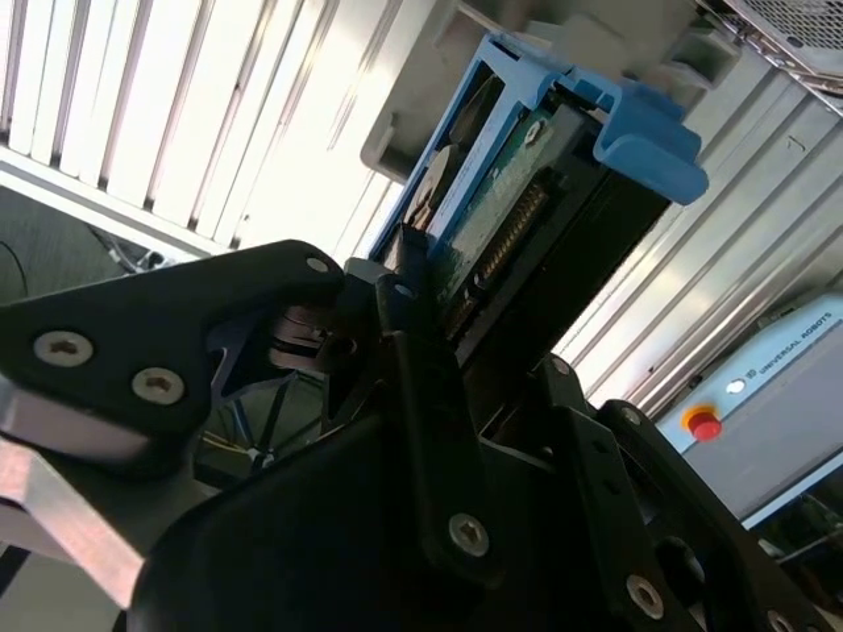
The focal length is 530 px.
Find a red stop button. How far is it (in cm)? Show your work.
Pixel: (704, 424)
Endpoints: (688, 425), (721, 425)
Apparent size = 721 − 688 = 33 px
Real size ≈ 3.1 cm
Depth = focal length × real size / apparent size = 530 × 3.1 / 33 = 49.8 cm
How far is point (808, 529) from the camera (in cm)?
182.6
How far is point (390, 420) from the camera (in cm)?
8.4
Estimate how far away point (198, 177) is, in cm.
44.8
